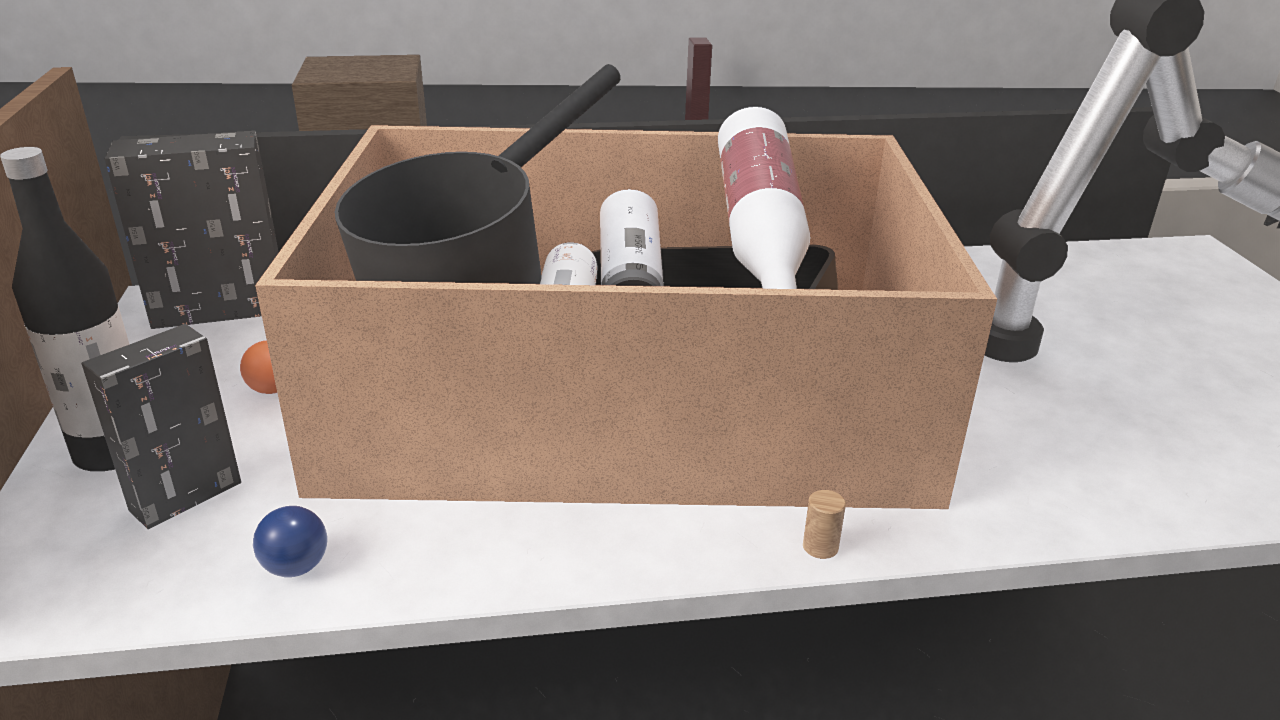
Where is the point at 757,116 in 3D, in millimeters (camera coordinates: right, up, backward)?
(126, 260, -1069)

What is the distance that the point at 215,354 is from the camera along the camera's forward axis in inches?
44.65

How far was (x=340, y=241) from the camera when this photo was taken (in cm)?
100.0

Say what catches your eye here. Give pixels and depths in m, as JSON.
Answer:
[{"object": "box", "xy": [164, 423], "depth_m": 0.855}, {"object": "ball", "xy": [290, 541], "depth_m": 0.802}]

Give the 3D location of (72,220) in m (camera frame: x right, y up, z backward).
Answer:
(-0.632, 0.155, -1.115)

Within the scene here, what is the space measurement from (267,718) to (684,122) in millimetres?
1095

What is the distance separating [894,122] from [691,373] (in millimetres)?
781

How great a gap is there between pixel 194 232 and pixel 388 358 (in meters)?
0.439

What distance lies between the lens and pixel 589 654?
165.1 cm

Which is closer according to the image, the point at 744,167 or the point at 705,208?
the point at 744,167

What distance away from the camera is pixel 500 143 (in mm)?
1147

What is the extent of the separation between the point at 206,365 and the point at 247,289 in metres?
0.346

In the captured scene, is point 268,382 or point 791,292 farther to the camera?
point 268,382

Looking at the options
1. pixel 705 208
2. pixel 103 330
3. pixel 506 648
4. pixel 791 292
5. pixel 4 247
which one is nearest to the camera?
pixel 791 292

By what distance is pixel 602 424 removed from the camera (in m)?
0.877

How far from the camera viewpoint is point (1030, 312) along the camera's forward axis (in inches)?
44.79

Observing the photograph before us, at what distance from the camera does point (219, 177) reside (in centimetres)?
111.3

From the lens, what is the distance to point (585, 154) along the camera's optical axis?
3.786 feet
